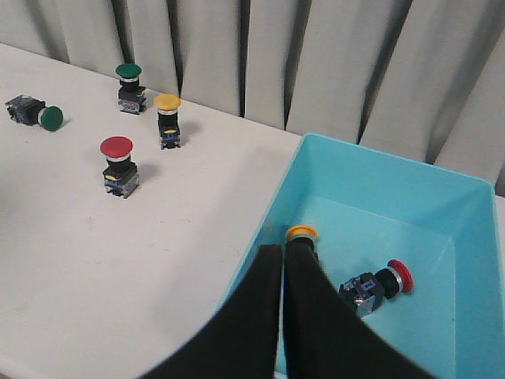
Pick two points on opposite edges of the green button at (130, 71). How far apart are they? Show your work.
Actual span ≈ 3.9 cm
Endpoints: (115, 71), (141, 71)
Span in pixels = 141 - 115 = 26 px
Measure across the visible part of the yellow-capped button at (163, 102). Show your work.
Actual span ≈ 3.8 cm
Endpoints: (153, 102), (180, 102)
Span in pixels = 180 - 153 = 27 px
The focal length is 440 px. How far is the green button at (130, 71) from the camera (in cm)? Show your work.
Distance = focal length · actual span / span in pixels = 440 · 3.9 / 26 = 66.0 cm
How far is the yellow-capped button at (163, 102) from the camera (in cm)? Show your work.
Distance = focal length · actual span / span in pixels = 440 · 3.8 / 27 = 61.9 cm
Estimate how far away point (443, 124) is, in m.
0.671
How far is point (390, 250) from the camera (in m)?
0.572
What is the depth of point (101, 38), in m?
0.764
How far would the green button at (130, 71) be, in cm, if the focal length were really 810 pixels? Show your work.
Distance = focal length · actual span / span in pixels = 810 · 3.9 / 26 = 121.5 cm
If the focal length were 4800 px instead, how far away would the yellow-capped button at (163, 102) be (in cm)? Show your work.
Distance = focal length · actual span / span in pixels = 4800 · 3.8 / 27 = 675.6 cm
